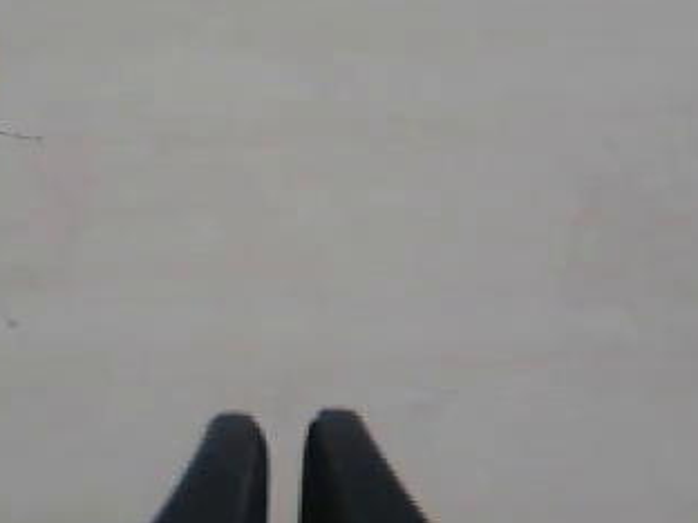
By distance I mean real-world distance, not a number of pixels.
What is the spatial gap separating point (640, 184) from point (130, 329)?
211mm

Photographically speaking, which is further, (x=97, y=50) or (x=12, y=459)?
(x=97, y=50)

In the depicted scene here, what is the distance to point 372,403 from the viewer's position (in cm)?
35.4

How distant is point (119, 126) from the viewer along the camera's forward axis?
47.9 cm

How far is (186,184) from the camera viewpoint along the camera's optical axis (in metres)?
0.446

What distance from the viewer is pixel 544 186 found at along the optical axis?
0.445 m

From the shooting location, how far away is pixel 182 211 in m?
0.432

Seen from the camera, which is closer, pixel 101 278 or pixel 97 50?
pixel 101 278

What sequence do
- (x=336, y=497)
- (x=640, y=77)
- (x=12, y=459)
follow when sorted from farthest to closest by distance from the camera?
(x=640, y=77) > (x=12, y=459) > (x=336, y=497)

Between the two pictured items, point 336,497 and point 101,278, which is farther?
point 101,278

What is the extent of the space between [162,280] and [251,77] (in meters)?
0.147

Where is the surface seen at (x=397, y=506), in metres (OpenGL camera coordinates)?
(0.004, -0.021, -0.097)

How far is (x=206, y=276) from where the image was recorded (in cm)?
40.1

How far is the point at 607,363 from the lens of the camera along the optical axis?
0.369 metres

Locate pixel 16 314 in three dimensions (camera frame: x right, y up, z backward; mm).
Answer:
(-117, -19, -386)

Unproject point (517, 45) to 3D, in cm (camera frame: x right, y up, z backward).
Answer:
(8.2, 10.5, -53.3)

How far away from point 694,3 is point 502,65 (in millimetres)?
122

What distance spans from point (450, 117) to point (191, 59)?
132 mm

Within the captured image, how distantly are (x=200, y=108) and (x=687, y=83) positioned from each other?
0.726ft

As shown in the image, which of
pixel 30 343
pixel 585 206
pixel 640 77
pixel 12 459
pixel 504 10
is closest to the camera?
pixel 12 459

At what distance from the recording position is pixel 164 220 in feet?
1.404

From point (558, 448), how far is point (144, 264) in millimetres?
163

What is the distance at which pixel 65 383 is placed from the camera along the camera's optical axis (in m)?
0.360
